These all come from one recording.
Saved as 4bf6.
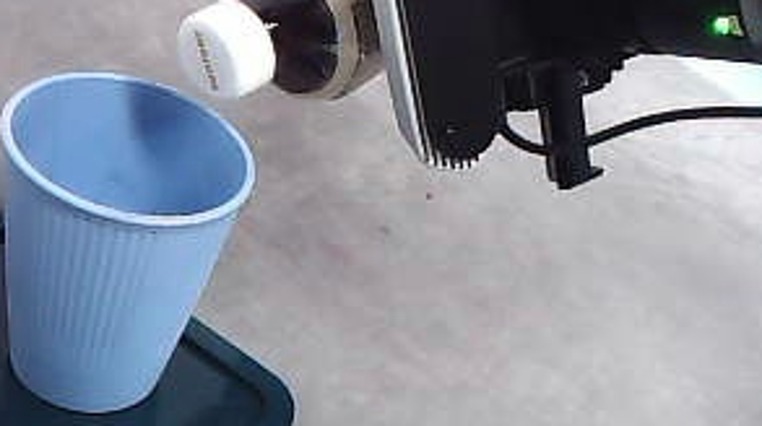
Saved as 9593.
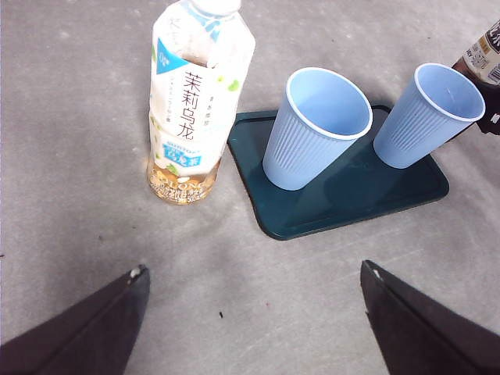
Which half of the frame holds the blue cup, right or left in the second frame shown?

right

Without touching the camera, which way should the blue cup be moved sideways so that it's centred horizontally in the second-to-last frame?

right

